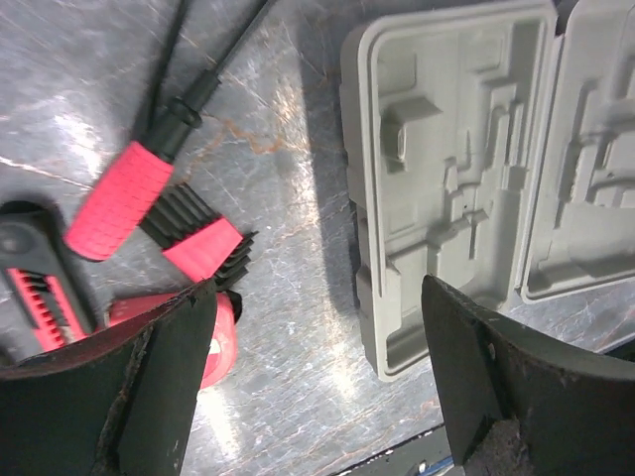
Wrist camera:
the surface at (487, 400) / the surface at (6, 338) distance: 22 cm
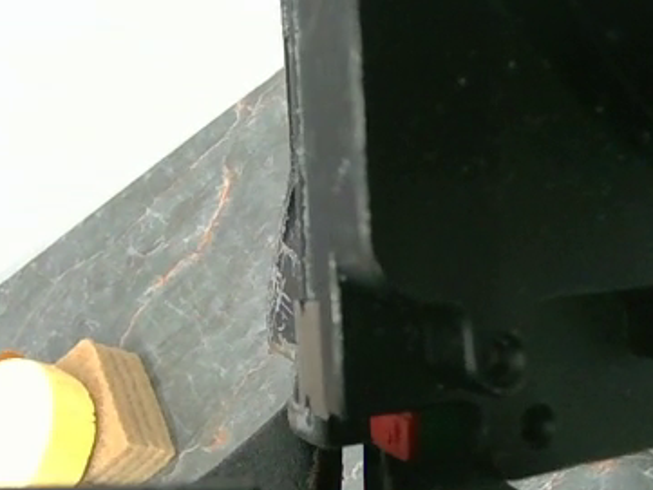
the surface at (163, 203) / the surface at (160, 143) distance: 6 cm
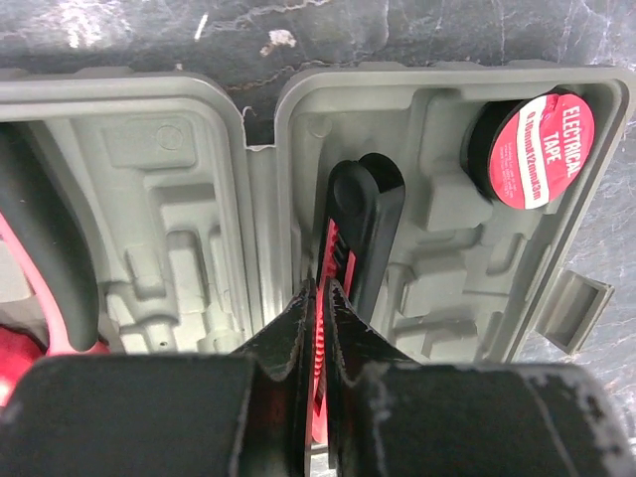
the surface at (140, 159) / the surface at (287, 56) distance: 6 cm
